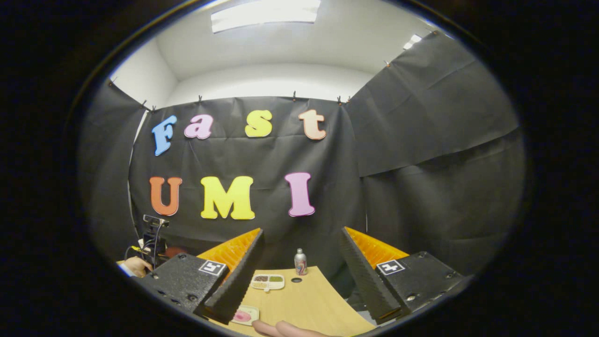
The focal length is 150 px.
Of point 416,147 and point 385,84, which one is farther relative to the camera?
point 385,84

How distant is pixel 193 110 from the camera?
2.947ft

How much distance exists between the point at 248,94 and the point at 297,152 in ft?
2.85

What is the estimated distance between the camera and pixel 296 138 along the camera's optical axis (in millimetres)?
1017

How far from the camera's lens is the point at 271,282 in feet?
1.77

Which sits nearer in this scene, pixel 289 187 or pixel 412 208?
pixel 412 208

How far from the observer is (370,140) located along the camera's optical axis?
0.92 metres

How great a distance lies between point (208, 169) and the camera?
2.751ft

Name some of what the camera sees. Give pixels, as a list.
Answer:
- table [313, 304]

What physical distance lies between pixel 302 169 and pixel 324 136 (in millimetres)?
336

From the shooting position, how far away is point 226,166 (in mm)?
874

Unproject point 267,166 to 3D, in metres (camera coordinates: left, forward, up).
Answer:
(0.207, 0.933, 0.037)

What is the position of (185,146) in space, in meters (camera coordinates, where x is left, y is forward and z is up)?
(0.829, 0.828, 0.206)

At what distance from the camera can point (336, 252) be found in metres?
0.88

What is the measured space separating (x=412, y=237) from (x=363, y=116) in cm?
96.3

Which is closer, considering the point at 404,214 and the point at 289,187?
the point at 404,214

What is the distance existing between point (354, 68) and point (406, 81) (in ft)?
6.46

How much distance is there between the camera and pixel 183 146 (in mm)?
826
